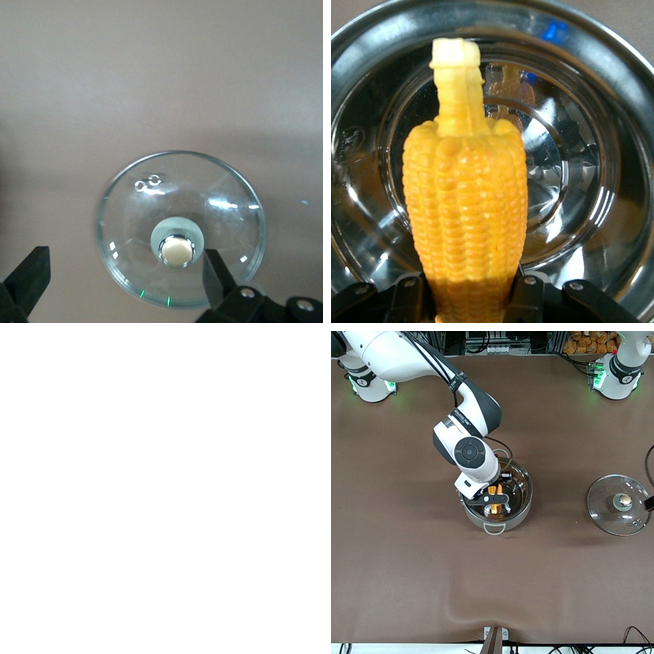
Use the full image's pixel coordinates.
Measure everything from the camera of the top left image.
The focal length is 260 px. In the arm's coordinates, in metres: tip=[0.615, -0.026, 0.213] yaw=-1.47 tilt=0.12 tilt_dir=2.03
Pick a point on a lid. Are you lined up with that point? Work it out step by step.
Lid: at (128, 215)
Going straight down, the gripper lands at: (153, 188)
Gap right in the image ≈ -0.036 m
Gap up in the image ≈ -0.042 m
Image right, in the arm's axes = (cos(yaw), sin(yaw)) = (cos(-1.47), sin(-1.47)) = (0.101, -0.995)
Image up, in the arm's axes = (-sin(yaw), cos(yaw)) = (0.995, 0.101)
Move = gap right × image right + gap up × image up = -0.036 × (0.101, -0.995) + (-0.042) × (0.995, 0.101) = (-0.045, 0.032) m
Goal = tip + move = (0.615, -0.026) + (-0.045, 0.032) = (0.570, 0.006) m
Length of the move = √((-0.045)² + 0.032²) = 0.055 m
Lined up (within 0.02 m)? 0.055 ≥ 0.02, so no
